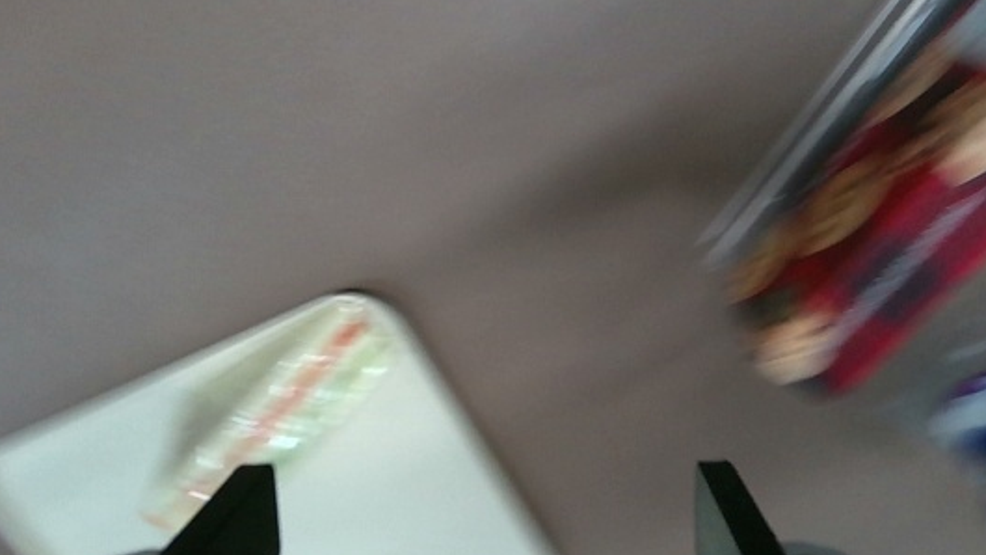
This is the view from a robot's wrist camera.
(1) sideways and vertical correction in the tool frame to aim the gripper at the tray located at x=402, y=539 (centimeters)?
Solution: 8.6 cm to the left and 20.8 cm down
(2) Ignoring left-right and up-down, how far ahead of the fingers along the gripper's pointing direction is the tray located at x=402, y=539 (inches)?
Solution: 12.4 in
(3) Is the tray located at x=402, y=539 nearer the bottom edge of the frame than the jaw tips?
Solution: yes
